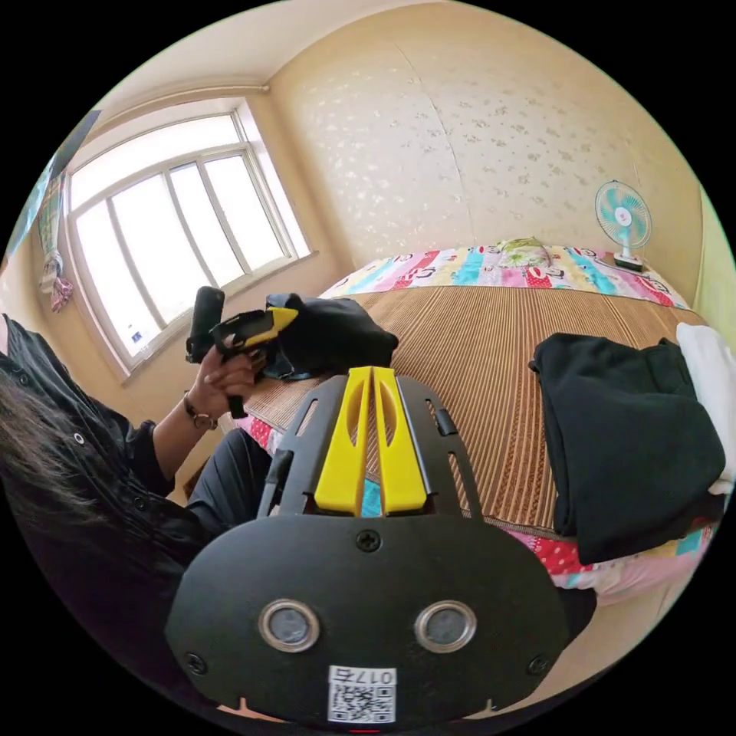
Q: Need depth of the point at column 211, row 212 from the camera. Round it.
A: Estimated at 43 in.
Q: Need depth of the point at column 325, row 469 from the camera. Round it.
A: Estimated at 3 in.
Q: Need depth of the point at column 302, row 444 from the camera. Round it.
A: Estimated at 3 in.
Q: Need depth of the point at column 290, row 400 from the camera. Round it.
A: Estimated at 21 in.
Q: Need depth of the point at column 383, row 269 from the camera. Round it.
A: Estimated at 53 in.
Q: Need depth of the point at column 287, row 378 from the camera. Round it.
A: Estimated at 24 in.
